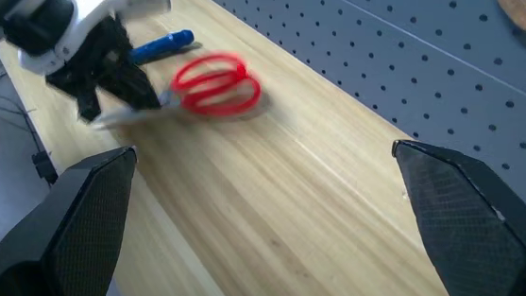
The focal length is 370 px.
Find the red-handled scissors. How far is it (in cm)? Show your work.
Position in the image: (221, 81)
Endpoints: (170, 85), (260, 85)
Size in pixels = 260 - 170 = 90 px
Actual size: about 9.6 cm
Depth = focal length * actual size / size in pixels = 370 * 9.6 / 90 = 39.5 cm
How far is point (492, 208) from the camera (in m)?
0.07
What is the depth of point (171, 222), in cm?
28.1
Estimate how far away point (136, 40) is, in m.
0.46
